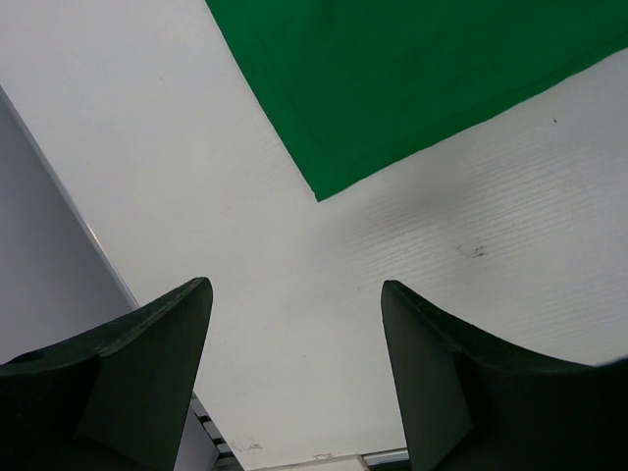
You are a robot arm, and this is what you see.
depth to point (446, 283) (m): 0.253
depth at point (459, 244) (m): 0.242
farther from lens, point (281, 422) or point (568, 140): point (281, 422)
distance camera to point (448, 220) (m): 0.239
